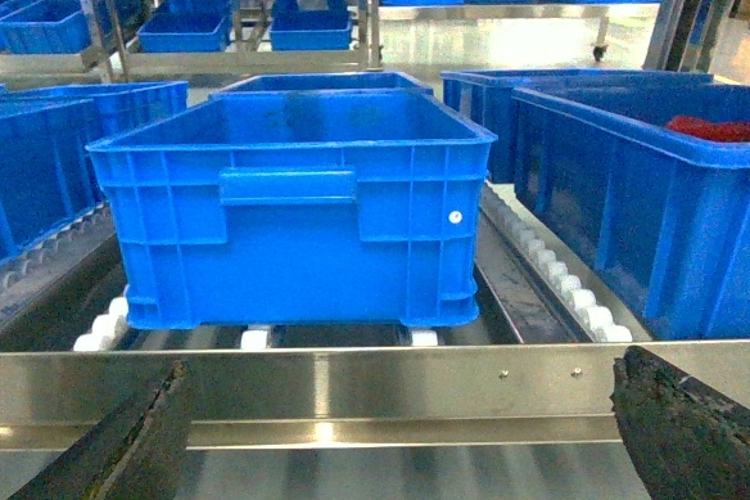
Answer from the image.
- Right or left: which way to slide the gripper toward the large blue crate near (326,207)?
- left
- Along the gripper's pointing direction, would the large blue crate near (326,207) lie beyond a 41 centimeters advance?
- no
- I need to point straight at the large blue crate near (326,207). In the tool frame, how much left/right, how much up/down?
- left by 3.0 centimeters, down by 9.5 centimeters
